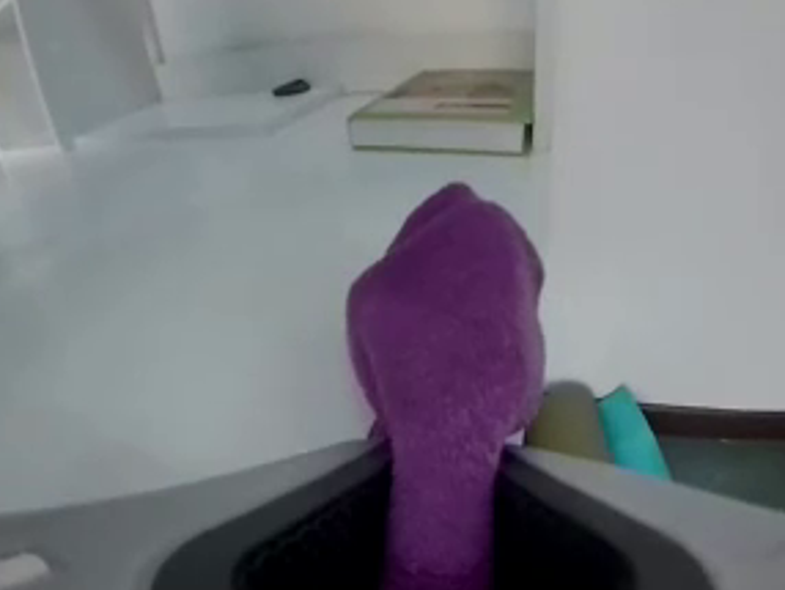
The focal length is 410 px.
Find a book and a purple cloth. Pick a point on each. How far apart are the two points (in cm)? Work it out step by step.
Book: at (459, 108), depth ≈ 35.7 cm
Purple cloth: at (443, 319), depth ≈ 10.0 cm
Gap across the image ≈ 13.5 cm
Depth gap = 35.7 − 10.0 = 25.7 cm
Straight-line distance = √(gap across the image² + depth gap²) = √(13.5² + 25.7²) = 29.0 cm
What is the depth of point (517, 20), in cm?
50.6
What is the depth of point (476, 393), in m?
0.094
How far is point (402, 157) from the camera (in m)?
0.347
